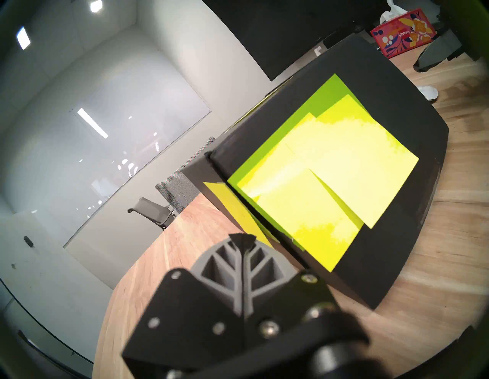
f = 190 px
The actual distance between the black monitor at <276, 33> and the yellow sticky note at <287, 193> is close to 56.7 in.
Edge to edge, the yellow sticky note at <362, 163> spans 2.9 in.
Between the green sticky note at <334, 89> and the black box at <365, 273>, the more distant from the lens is the green sticky note.
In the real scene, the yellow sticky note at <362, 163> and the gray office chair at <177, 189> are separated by 39.1 in, point to point.
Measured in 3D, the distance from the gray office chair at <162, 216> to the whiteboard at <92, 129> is 63.8 in.
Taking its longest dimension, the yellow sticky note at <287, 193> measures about 3.0 in.
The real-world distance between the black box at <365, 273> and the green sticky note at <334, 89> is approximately 5.4 in.
